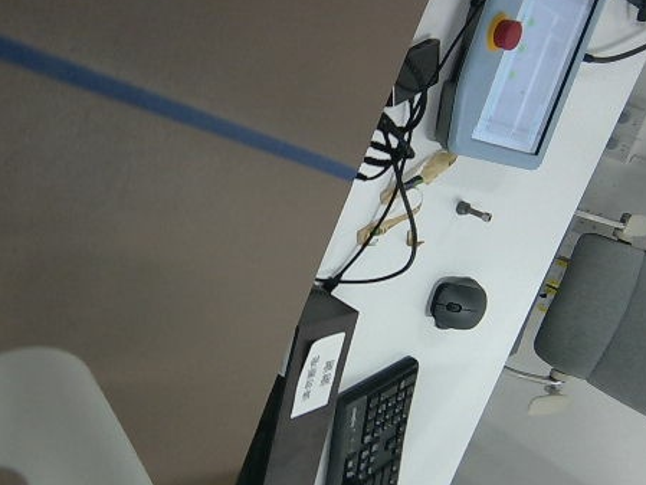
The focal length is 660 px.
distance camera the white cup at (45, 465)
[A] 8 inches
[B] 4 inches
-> [A] 8 inches
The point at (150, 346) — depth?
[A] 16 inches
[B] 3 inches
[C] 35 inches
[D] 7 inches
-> [A] 16 inches
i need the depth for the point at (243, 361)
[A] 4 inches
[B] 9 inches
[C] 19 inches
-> [C] 19 inches
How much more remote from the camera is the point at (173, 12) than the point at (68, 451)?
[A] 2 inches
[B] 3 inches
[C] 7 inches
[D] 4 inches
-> [D] 4 inches
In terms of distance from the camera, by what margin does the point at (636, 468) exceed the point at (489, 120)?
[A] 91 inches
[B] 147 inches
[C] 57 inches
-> [C] 57 inches
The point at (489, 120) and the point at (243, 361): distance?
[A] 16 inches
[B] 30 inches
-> [A] 16 inches
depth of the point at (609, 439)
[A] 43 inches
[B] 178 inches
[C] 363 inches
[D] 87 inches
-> [D] 87 inches
